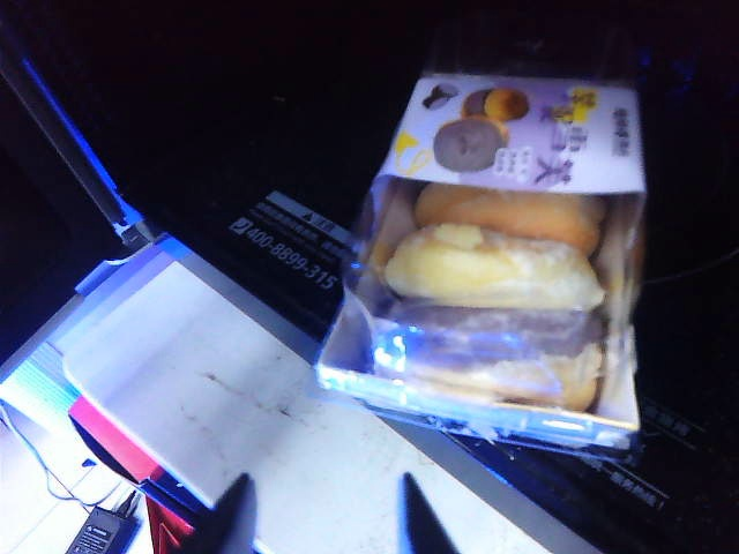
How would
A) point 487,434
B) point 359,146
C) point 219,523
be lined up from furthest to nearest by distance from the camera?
1. point 359,146
2. point 487,434
3. point 219,523

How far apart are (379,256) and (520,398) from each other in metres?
0.053

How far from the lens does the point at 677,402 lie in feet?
0.496

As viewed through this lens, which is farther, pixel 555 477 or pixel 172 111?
pixel 172 111

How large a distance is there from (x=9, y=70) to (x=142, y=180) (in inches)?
2.75

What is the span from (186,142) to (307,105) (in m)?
0.064

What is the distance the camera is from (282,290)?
0.652 ft

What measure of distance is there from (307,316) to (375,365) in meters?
0.062

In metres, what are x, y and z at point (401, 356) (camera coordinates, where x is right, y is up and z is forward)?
(0.006, -0.020, 0.129)

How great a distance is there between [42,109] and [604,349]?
21.6cm

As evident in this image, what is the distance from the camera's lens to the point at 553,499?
140 mm

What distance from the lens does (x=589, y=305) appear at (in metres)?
0.132

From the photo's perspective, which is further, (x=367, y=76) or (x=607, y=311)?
(x=367, y=76)

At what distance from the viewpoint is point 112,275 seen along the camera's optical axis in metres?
0.257

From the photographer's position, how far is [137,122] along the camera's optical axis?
0.777ft

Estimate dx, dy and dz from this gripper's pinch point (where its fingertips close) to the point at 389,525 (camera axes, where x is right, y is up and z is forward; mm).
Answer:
(14, -52, 91)

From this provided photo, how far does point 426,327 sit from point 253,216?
4.81 inches

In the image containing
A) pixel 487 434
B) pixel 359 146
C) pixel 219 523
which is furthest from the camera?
pixel 359 146

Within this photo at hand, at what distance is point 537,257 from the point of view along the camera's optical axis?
131 mm

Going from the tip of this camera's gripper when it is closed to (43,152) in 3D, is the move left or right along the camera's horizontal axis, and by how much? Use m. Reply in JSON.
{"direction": "left", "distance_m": 0.125}

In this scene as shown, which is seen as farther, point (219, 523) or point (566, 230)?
point (566, 230)

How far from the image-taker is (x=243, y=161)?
251 mm

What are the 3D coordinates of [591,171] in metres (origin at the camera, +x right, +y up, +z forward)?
(0.051, 0.024, 0.124)

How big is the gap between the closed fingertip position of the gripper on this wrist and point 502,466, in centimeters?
7.0

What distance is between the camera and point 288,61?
281mm

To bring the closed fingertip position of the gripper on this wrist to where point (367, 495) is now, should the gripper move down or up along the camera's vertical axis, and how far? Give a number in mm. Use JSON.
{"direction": "down", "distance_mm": 44}

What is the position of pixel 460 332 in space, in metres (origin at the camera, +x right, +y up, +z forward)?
(0.021, -0.014, 0.129)
